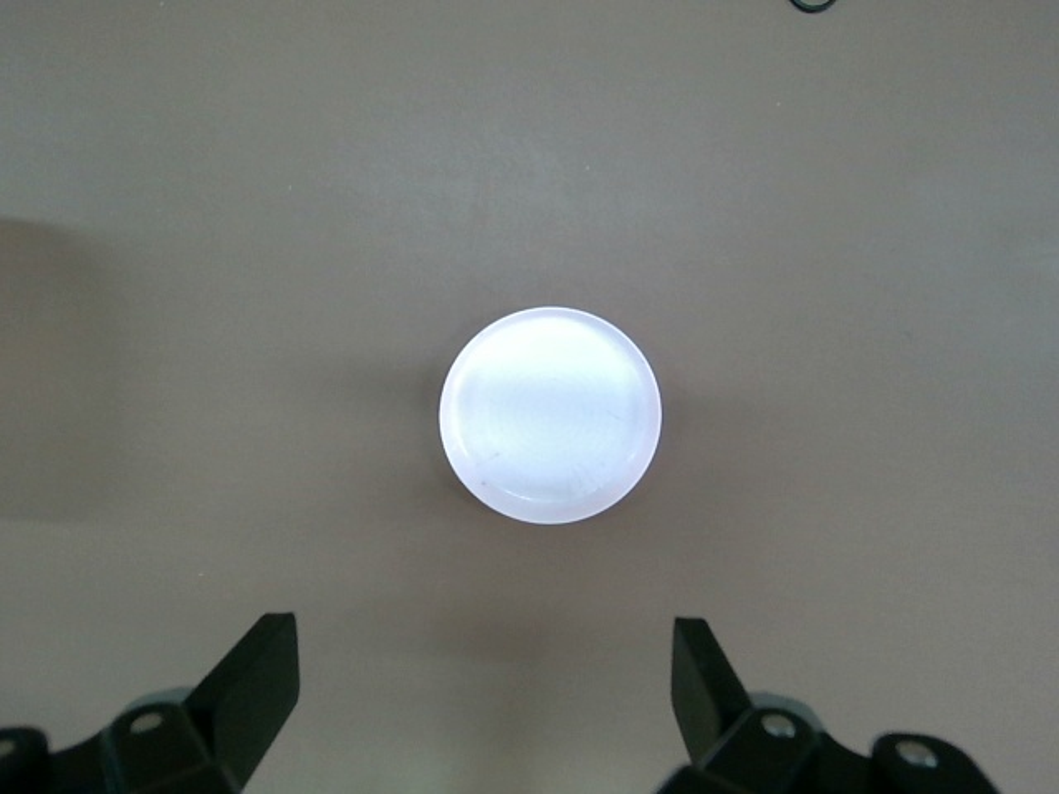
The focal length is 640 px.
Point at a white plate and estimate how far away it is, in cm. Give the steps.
Location: (550, 414)
Opposite edges: (440, 416), (661, 416)
Apparent size = 661 - 440 = 221 px
Physical size ≈ 18.4 cm
Depth = focal length × physical size / apparent size = 640 × 18.4 / 221 = 53.3 cm
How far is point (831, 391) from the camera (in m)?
0.551
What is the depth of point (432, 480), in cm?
56.1
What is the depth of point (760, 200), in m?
0.520
